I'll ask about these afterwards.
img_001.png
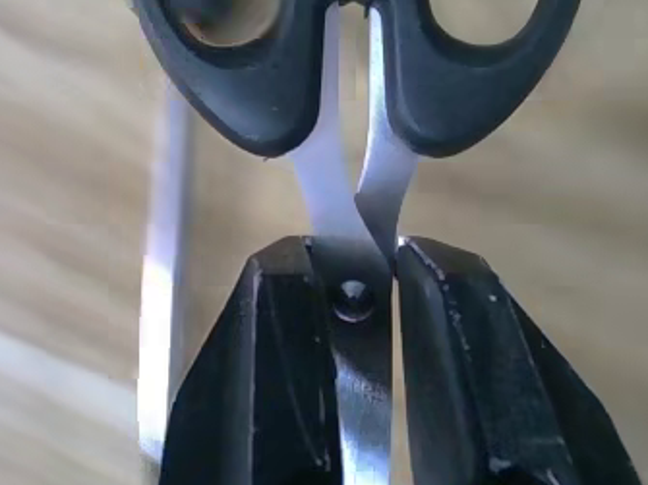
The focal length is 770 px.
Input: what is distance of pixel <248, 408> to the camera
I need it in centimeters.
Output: 6.8
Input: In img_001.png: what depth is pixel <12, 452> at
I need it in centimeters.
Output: 19.7
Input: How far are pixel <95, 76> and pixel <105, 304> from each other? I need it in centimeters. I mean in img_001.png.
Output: 5.4
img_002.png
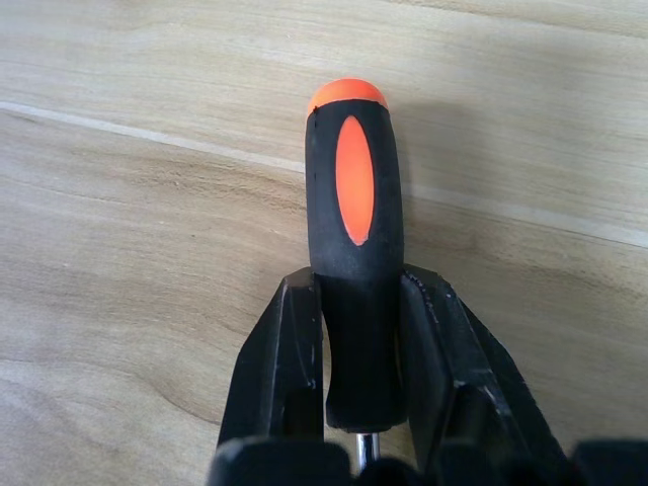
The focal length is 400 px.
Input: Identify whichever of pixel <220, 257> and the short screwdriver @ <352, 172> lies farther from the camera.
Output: pixel <220, 257>
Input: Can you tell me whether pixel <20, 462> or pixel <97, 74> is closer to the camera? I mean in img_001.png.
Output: pixel <97, 74>
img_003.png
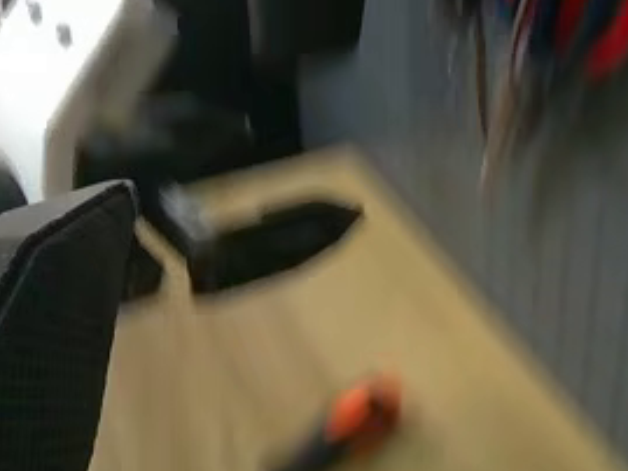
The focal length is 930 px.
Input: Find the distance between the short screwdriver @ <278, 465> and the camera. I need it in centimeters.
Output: 46.4
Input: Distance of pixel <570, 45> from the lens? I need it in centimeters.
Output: 34.4
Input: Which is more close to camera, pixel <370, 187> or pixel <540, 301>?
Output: pixel <540, 301>
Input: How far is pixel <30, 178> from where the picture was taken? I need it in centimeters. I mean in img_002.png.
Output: 13.9
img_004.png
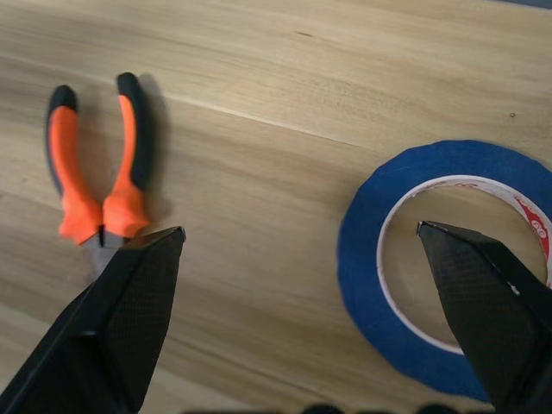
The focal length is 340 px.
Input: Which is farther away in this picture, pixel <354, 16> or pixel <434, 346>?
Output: pixel <354, 16>
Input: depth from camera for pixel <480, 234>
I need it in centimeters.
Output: 8.5
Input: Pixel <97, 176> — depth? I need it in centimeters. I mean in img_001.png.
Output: 17.5
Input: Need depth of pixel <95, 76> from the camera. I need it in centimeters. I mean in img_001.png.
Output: 17.1
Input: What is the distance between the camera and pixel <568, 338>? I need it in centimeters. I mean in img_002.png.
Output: 10.4
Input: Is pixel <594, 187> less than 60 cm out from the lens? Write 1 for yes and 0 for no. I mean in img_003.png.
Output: 1
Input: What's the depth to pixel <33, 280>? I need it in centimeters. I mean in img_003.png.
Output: 8.0
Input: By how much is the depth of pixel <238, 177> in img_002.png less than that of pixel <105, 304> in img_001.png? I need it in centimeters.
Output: 5.2
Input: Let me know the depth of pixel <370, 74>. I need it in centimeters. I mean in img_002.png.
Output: 13.9
